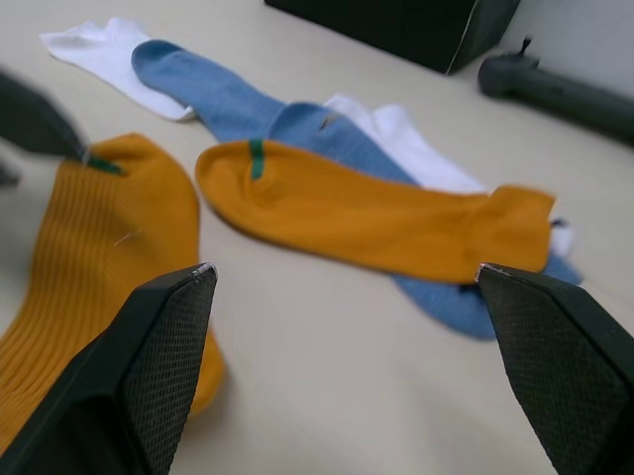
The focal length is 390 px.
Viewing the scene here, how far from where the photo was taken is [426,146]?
0.31m

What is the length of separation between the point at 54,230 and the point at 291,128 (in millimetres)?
160

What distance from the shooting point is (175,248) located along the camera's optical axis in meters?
0.20

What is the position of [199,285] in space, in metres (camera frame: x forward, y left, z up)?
(0.089, 0.027, -0.011)

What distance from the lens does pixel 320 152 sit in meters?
0.27

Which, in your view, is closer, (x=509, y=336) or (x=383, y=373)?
(x=509, y=336)

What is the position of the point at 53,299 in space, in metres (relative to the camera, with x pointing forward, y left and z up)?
(0.169, 0.115, -0.028)

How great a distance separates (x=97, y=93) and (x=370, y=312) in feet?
0.92

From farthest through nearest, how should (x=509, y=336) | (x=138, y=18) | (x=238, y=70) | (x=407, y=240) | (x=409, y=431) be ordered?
(x=138, y=18)
(x=238, y=70)
(x=407, y=240)
(x=409, y=431)
(x=509, y=336)

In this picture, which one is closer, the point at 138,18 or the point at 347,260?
the point at 347,260

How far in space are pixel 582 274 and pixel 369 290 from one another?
14.1 cm

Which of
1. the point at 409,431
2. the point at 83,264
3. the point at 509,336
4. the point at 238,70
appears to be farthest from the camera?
the point at 238,70

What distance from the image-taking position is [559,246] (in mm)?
222

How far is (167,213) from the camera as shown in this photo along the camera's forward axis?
217mm

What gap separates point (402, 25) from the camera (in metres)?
0.45

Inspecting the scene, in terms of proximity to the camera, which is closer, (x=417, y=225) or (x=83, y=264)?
(x=83, y=264)

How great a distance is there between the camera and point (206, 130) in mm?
294

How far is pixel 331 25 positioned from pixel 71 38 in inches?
11.77

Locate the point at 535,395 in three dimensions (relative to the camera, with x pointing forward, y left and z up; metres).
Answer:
(0.077, -0.044, -0.032)

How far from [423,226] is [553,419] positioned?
0.539ft

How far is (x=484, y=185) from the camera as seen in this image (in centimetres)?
29.1

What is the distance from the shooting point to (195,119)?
303 millimetres

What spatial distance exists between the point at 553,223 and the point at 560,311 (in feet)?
0.61
